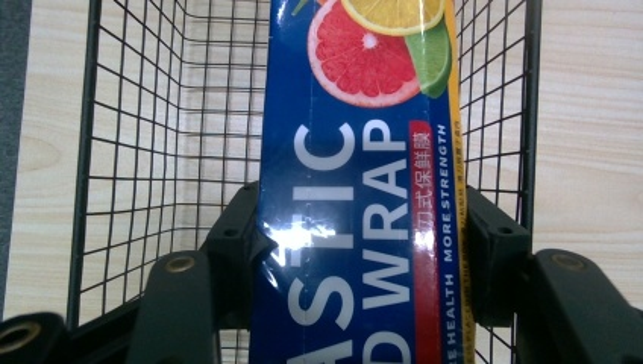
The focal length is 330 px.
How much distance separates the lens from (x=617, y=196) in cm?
18.9

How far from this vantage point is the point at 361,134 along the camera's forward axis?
71 millimetres

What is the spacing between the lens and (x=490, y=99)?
0.187m

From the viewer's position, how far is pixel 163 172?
0.185m

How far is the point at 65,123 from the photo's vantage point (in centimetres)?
18.6

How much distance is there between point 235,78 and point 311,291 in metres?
0.151

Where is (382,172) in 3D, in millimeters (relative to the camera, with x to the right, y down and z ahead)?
(13, -2, 69)

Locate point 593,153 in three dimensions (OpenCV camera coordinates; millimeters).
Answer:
(157, -16, 189)

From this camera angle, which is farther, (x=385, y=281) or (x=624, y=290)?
(x=624, y=290)

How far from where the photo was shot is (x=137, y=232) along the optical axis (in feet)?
0.606

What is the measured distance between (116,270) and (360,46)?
0.187 meters

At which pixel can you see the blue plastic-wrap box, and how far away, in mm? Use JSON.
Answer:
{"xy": [357, 197], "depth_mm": 69}

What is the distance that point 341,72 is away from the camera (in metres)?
0.073

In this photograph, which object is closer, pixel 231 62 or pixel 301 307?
pixel 301 307

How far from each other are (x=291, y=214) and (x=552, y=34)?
20.5cm

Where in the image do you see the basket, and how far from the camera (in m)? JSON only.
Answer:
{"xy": [152, 152], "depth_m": 0.154}

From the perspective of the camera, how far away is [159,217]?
177 millimetres

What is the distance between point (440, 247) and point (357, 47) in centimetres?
4.8
